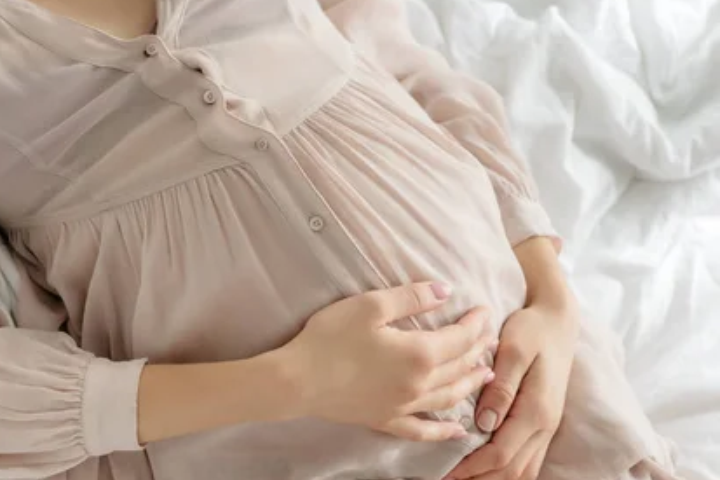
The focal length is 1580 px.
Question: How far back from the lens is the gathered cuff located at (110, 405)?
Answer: ~129.5 cm.

